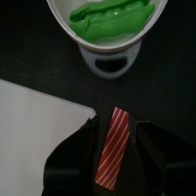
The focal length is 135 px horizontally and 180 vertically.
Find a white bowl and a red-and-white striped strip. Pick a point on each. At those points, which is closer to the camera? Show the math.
White bowl: pixel (107, 56), depth ≈ 12.1 cm
Red-and-white striped strip: pixel (111, 153), depth ≈ 16.3 cm
Compare the depths: 12.1 < 16.3
Closer to the camera: white bowl
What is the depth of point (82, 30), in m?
0.141
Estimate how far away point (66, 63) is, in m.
0.171
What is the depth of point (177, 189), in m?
0.069
